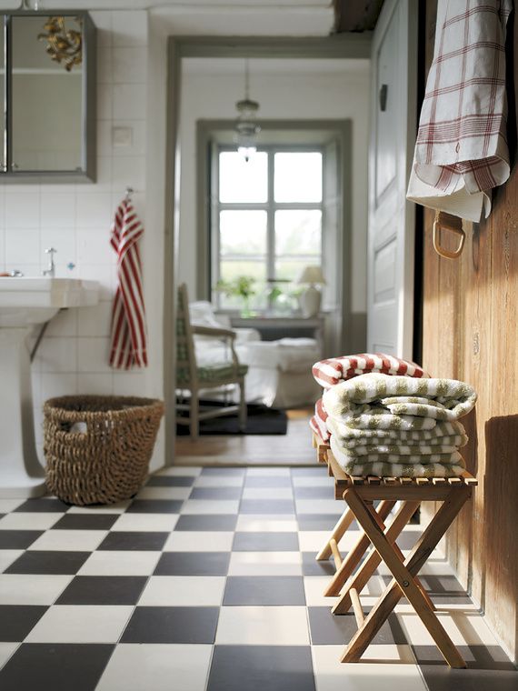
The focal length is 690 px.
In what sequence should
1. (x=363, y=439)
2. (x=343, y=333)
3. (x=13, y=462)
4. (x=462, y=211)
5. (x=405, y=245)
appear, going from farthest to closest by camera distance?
(x=343, y=333) > (x=13, y=462) > (x=405, y=245) > (x=462, y=211) > (x=363, y=439)

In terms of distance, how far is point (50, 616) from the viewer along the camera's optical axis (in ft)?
6.06

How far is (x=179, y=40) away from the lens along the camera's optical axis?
367 cm

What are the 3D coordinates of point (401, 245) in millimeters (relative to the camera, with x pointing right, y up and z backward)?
(562, 393, -2742)

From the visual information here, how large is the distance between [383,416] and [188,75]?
6013 millimetres

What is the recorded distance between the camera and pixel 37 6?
3.36m

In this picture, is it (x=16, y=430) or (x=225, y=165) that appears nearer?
(x=16, y=430)

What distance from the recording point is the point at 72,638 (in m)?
1.72

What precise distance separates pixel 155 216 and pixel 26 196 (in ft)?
2.12

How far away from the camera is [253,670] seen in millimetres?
1567

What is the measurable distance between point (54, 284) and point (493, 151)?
1.87m

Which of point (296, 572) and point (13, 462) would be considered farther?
point (13, 462)

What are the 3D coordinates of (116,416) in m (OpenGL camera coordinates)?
(-0.59, -0.30, -2.88)

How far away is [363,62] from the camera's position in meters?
6.60

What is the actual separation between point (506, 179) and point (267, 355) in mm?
4146

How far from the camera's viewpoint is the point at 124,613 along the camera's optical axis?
6.15 ft

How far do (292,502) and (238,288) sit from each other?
4245mm

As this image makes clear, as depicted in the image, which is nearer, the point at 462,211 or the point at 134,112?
the point at 462,211

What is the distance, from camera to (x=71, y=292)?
9.85 ft

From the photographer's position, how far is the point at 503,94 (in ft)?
5.55

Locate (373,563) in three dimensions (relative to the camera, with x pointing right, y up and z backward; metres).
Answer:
(0.31, -0.58, -1.86)

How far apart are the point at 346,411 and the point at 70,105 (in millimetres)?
2445

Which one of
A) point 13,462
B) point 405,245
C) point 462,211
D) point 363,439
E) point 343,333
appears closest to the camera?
point 363,439
